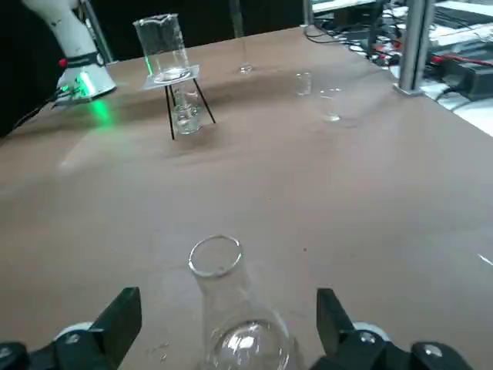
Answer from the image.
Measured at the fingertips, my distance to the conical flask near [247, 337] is 16.8 cm.
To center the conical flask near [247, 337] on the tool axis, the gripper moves 0.8 cm to the right and 11.0 cm down.
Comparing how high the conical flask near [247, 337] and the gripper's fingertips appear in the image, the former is lower.
